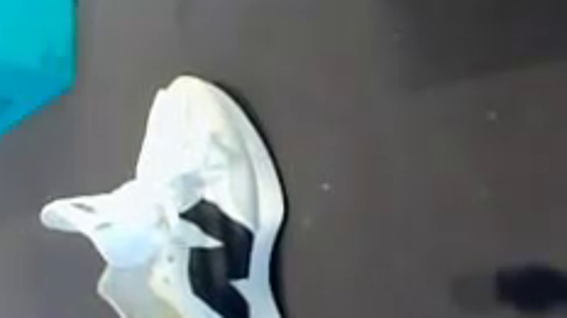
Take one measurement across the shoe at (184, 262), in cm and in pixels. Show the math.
True size ≈ 14.8 cm
Endpoints: (106, 297), (282, 219)
Apparent size = √((282 − 106)² + (297 − 219)²) = 193 px
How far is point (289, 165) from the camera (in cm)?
40.5
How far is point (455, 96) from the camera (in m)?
0.32
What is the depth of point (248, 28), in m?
0.44
